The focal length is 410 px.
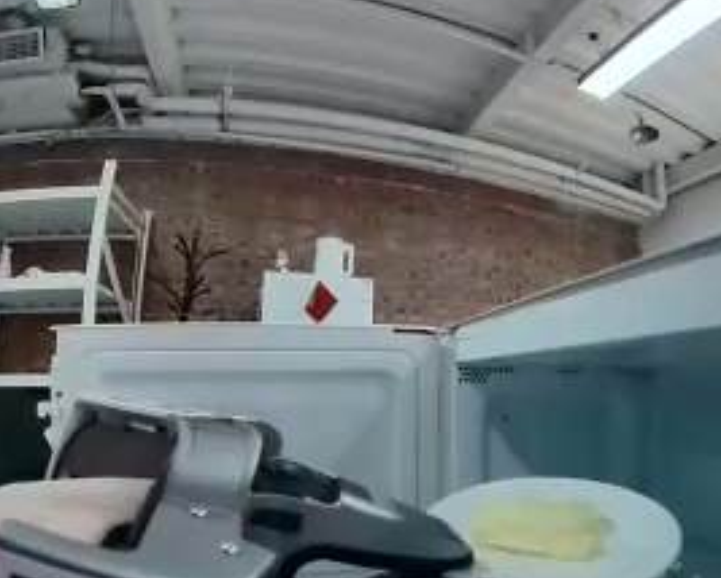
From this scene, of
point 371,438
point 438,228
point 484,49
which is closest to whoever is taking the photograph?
point 371,438

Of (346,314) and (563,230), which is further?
(563,230)

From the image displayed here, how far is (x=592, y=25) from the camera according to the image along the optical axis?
68.77 inches

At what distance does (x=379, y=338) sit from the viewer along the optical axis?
32.9 centimetres

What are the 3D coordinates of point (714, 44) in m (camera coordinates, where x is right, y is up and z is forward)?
(1.730, 1.446, 1.560)

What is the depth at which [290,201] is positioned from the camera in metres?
2.62

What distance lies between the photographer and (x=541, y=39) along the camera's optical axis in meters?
1.78

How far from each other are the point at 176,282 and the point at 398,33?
1811mm

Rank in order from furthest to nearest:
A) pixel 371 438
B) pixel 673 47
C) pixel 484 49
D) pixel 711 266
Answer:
pixel 484 49 > pixel 673 47 > pixel 371 438 > pixel 711 266

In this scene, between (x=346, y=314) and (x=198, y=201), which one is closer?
(x=346, y=314)

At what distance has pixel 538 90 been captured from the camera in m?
2.31

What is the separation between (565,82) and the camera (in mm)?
2197

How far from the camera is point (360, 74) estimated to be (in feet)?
8.09

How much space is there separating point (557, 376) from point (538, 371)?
0.084 feet

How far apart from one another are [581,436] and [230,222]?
2.45 meters

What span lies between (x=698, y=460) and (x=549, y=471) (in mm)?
161

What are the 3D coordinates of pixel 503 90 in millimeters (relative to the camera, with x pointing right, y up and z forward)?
(740, 1146, 2154)

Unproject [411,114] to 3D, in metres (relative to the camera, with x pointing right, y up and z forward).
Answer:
(0.312, 1.208, 2.796)

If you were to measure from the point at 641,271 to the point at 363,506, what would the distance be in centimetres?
15.0

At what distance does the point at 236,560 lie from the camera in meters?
0.11

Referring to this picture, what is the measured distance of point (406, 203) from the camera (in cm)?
274.8

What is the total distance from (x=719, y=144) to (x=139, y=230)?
385.7 centimetres

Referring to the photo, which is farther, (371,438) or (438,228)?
(438,228)
